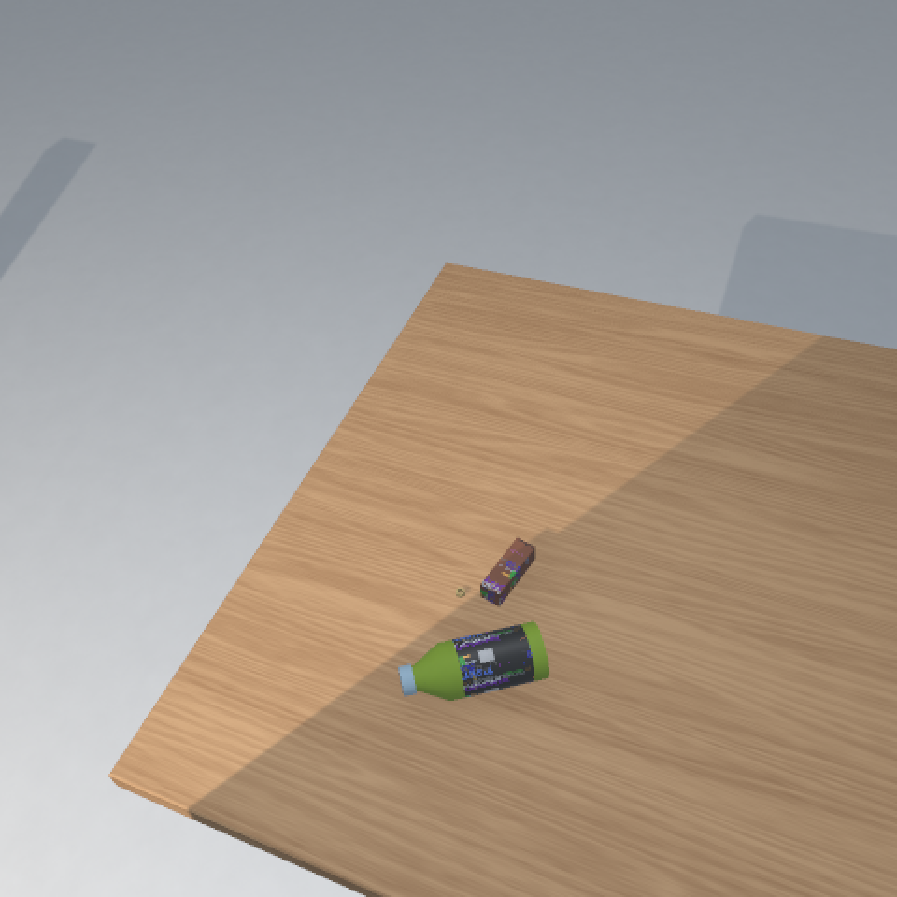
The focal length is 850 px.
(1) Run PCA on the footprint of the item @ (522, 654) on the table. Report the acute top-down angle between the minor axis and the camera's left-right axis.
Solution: roughly 79 degrees
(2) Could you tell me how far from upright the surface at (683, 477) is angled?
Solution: roughly 90 degrees
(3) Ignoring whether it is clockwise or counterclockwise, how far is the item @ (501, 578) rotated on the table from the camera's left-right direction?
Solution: roughly 55 degrees
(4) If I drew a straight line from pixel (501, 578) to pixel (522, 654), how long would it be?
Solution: roughly 4.6 inches
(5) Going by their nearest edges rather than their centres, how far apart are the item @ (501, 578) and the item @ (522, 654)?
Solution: roughly 1.9 inches
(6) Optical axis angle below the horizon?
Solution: roughly 47 degrees
